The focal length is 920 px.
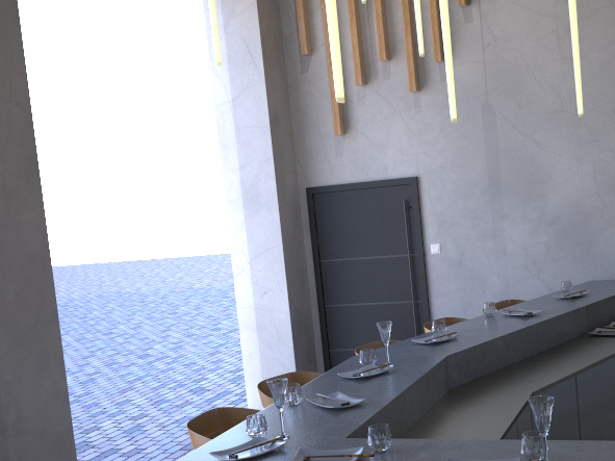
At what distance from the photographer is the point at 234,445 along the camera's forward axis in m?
3.50

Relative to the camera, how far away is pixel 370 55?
780 centimetres

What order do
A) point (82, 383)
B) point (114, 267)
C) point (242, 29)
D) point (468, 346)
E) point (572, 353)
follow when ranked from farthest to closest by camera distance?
point (114, 267)
point (82, 383)
point (242, 29)
point (572, 353)
point (468, 346)

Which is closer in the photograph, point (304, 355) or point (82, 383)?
point (304, 355)

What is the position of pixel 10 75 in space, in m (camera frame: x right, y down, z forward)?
(-1.54, -0.81, 4.90)

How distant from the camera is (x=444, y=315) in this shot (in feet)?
25.4

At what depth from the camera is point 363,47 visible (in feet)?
25.7

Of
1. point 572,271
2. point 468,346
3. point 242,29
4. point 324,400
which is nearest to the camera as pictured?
point 324,400

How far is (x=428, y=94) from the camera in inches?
301

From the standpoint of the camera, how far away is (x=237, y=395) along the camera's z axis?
9730mm

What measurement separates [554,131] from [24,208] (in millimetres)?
4209

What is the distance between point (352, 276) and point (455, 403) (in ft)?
11.7

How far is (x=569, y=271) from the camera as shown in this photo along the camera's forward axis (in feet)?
23.9

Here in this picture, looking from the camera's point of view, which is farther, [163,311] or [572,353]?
[163,311]

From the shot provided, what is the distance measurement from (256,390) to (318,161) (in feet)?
6.77

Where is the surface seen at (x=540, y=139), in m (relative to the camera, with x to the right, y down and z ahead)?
(1.85, -0.72, 7.30)

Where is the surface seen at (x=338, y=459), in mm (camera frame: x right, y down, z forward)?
(108, 793, 3160)

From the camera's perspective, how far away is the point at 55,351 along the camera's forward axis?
5.03 m

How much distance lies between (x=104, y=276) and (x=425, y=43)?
23290mm

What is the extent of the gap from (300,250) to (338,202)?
540 millimetres

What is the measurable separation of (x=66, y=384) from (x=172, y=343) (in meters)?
8.83

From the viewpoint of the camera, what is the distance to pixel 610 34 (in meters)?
7.04

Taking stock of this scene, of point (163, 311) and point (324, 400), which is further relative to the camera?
point (163, 311)
